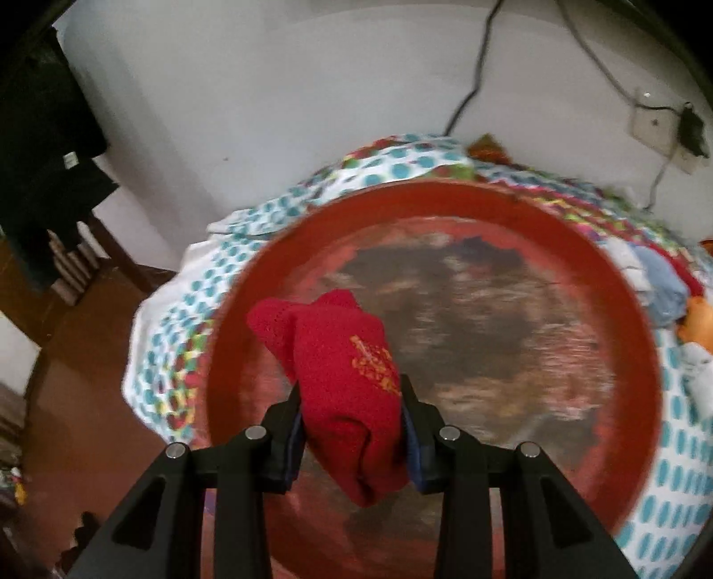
1. What distance is there between the spot at (x=210, y=311) and the spot at (x=405, y=434)? Report lengths in inches.
13.0
2. For this image, is the spot at (x=210, y=311) less than 9 inches away from the camera?
no
3. Say which is nearer to the lens: the spot at (x=404, y=503) or the spot at (x=405, y=434).
spot at (x=405, y=434)
4. What's the camera's distance to the spot at (x=126, y=288)? Report lengths in inches.
46.3
5. I want to know how far the spot at (x=146, y=309) is from the camera. Report lengths in inches.
14.9
6. What's nearer the camera in this picture, the spot at (x=389, y=459) or the spot at (x=181, y=411)?
spot at (x=389, y=459)
7. How far would I have to move to get from the spot at (x=181, y=411) to the spot at (x=389, y=459) in a straight line? Report lengths in inches.
11.9
